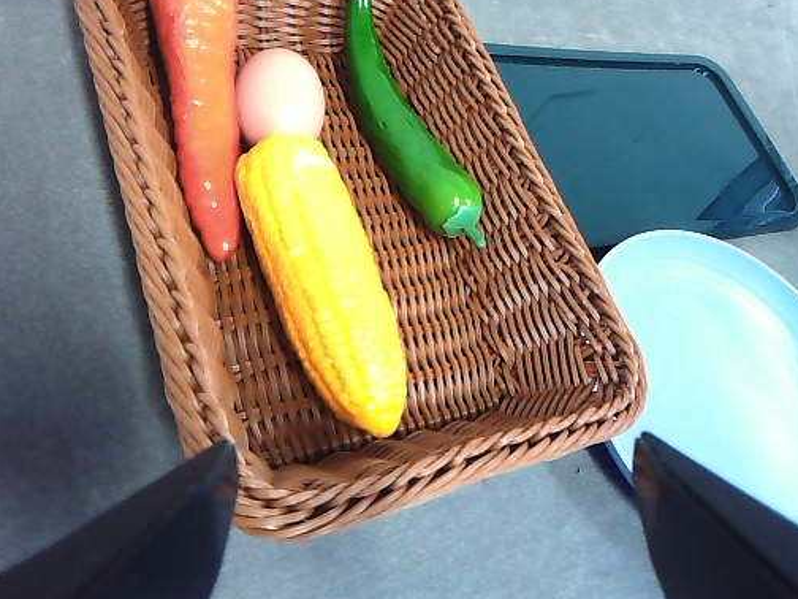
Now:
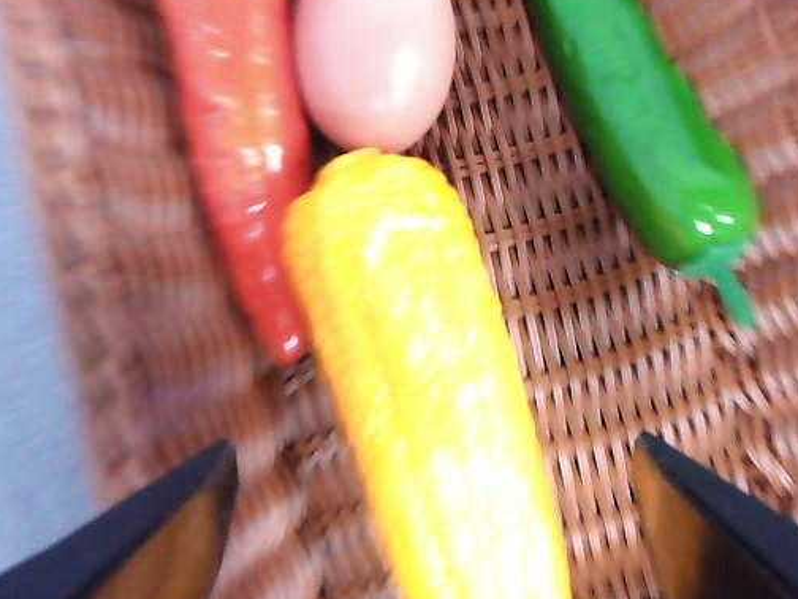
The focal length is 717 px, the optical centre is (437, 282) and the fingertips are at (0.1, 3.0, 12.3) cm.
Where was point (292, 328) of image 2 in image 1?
[225, 238]
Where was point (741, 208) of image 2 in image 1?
[474, 193]
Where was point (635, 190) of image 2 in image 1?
[422, 188]
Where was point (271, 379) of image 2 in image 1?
[205, 279]
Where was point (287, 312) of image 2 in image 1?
[223, 228]
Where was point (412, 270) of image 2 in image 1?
[317, 183]
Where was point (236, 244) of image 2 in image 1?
[199, 185]
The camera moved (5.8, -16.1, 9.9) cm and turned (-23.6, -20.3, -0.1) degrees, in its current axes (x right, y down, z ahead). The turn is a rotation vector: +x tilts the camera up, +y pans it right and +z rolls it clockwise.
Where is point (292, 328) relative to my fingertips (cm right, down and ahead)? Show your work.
Match in image 1: (225, 238)
Lens distortion: small
With the camera's turn undone = (225, 238) rotated by (23.6, 20.3, 0.1) degrees = (480, -79)
Disparity in y = -79 - 328 = -407 px
Pixels from centre = -79 - 282 = -361 px
Depth = (focal length * move down - pixels from centre * move ahead) / disparity = (717 * (-16.1) - (-361) * 9.9) / (-407) = (-11543.7 - (-3573.9)) / (-407) = -7969.8 / (-407) = 19.6 cm
Right of the camera = (x - centre x) * depth / focal length = (292 - 437) * 19.6 / 717 = -4.0 cm
Down from the camera = (y - centre y) * depth / focal length = (328 - 282) * 19.6 / 717 = 1.3 cm
Offset = (right, down, depth) - fingertips = (-4.0, 1.3, 19.6) - (0.1, 3.0, 12.3) = (-4.1, -1.7, 7.3) cm
Between the fingers? no
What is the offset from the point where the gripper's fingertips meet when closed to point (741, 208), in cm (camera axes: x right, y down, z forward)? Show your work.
Match in image 1: (474, 193)
Lens distortion: small
With the camera's turn undone = (474, 193) rotated by (23.6, 20.3, 0.1) degrees = (779, -173)
Disparity in y = -173 - 208 = -381 px
Pixels from centre = -173 - 282 = -455 px
Depth = (focal length * move down - pixels from centre * move ahead) / disparity = (717 * (-16.1) - (-455) * 9.9) / (-381) = (-11543.7 - (-4504.5)) / (-381) = -7039.2 / (-381) = 18.5 cm
Right of the camera = (x - centre x) * depth / focal length = (741 - 437) * 18.5 / 717 = 7.8 cm
Down from the camera = (y - centre y) * depth / focal length = (208 - 282) * 18.5 / 717 = -1.9 cm
Offset = (right, down, depth) - fingertips = (7.8, -1.9, 18.5) - (0.1, 3.0, 12.3) = (7.7, -4.9, 6.2) cm
Between the fingers? no
